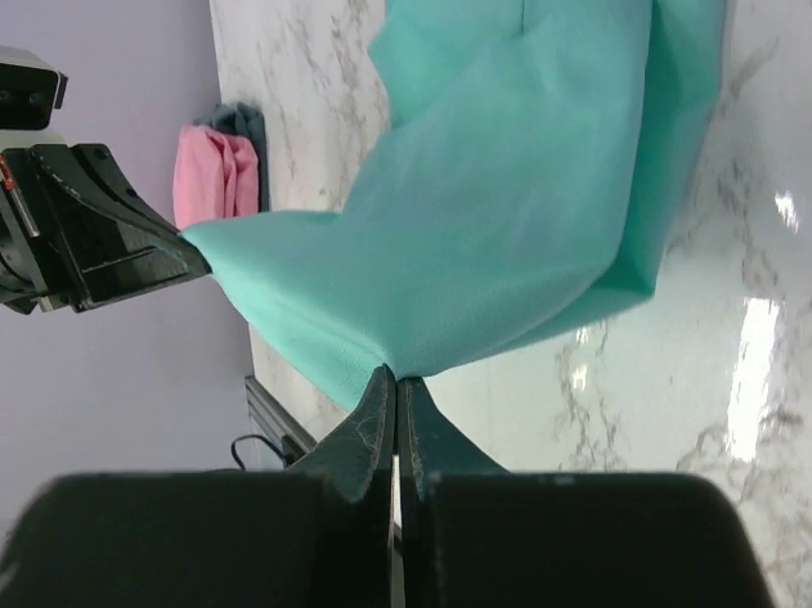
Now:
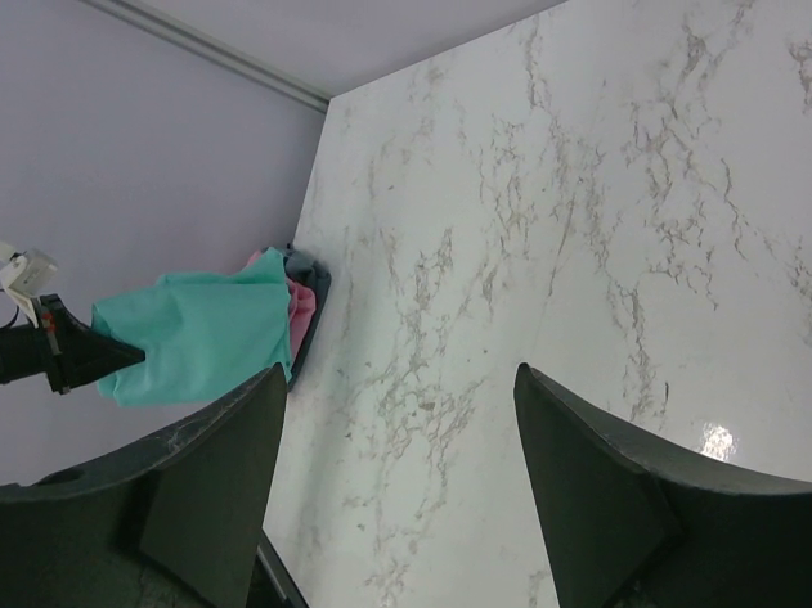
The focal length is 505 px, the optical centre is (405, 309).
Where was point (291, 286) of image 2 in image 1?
[219, 141]
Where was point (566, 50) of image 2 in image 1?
out of view
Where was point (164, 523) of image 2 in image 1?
on the gripper
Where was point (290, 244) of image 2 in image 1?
[218, 103]
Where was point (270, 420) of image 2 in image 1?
on the gripper
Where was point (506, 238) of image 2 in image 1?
out of view
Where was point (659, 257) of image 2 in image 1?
out of view
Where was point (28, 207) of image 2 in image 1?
out of view
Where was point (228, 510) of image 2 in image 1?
on the gripper
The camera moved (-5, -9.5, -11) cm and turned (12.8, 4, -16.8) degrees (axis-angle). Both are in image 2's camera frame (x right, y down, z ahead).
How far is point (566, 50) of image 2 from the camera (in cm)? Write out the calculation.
Match in image 1: out of view, so can't triangulate
Depth: about 44.9 cm
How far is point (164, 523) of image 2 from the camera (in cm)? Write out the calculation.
Match in image 1: it moves with the camera, so can't triangulate
Depth: about 7.5 cm
